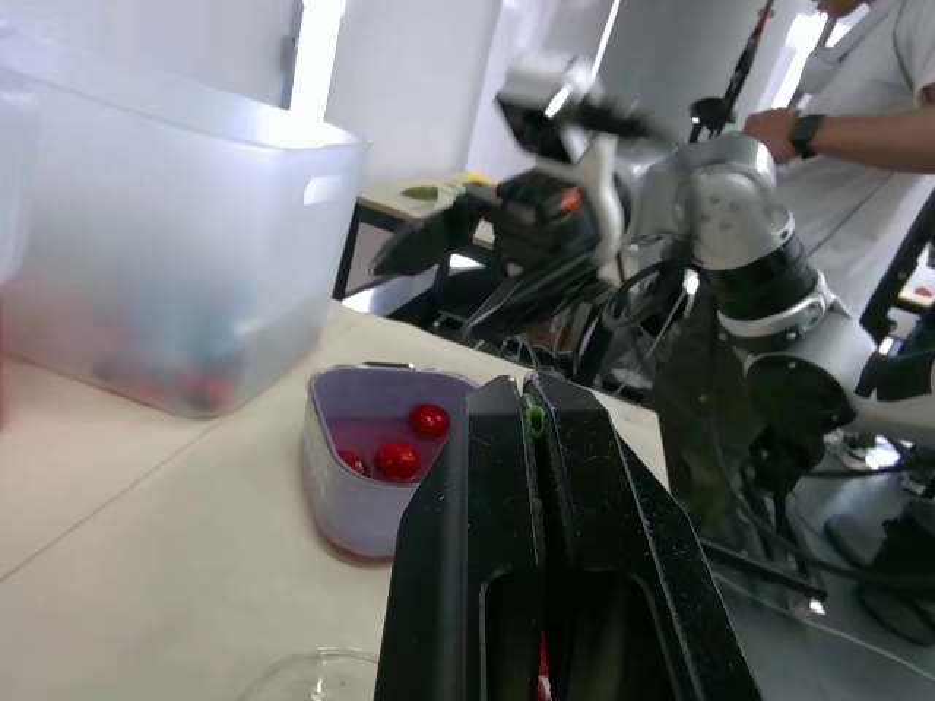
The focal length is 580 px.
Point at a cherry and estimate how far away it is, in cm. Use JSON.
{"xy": [398, 459], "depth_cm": 39.8}
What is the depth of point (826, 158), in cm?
99.2
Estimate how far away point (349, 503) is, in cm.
33.8
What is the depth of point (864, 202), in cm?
98.0
